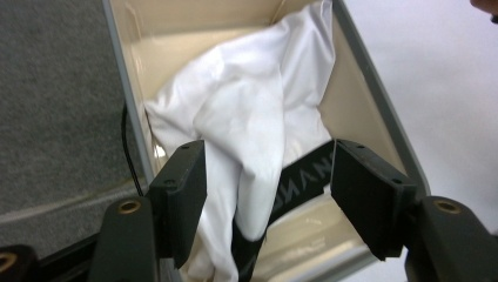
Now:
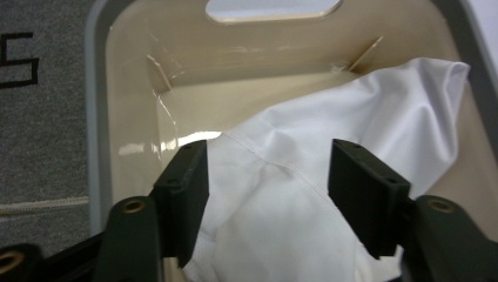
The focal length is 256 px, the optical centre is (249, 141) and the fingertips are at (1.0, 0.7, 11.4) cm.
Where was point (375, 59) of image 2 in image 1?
[285, 12]
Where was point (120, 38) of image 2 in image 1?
out of view
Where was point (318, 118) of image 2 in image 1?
[253, 51]
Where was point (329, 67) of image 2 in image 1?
[257, 23]
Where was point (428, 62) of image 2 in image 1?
[312, 4]
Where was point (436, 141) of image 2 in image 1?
[323, 52]
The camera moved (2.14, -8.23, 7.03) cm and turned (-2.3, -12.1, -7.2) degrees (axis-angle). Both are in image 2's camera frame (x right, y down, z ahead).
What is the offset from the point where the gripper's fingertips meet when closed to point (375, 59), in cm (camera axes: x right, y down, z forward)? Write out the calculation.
In image 1: (285, 12)
Lens distortion: small
Corrected for the turn = (285, 12) rotated by (2.3, 12.1, 7.2) degrees = (362, 0)
Shift in y = 0 - 59 = -59 px
Pixels from centre = 0 - 141 = -141 px
Depth = (focal length * move down - pixels from centre * move ahead) / shift = (256 * (-8.23) - (-141) * 7.03) / (-59) = (-2106.88 - (-991.23)) / (-59) = -1115.65 / (-59) = 18.9 cm
Right of the camera = (x - centre x) * depth / focal length = (375 - 249) * 18.9 / 256 = 9.3 cm
Down from the camera = (y - centre y) * depth / focal length = (59 - 141) * 18.9 / 256 = -6.1 cm
Offset = (right, down, depth) - fingertips = (9.3, -6.1, 18.9) - (1.0, 0.7, 11.4) = (8.3, -6.8, 7.5) cm
Between the fingers? no
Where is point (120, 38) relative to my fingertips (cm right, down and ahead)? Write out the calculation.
In image 1: out of view, so can't triangulate
Depth by eye: about 12.9 cm
Right of the camera = (x - centre x) * depth / focal length = (120 - 249) * 12.9 / 256 = -6.5 cm
Down from the camera = (y - centre y) * depth / focal length = (38 - 141) * 12.9 / 256 = -5.2 cm
Offset = (right, down, depth) - fingertips = (-6.5, -5.2, 12.9) - (1.0, 0.7, 11.4) = (-7.5, -5.9, 1.5) cm
Between the fingers? no
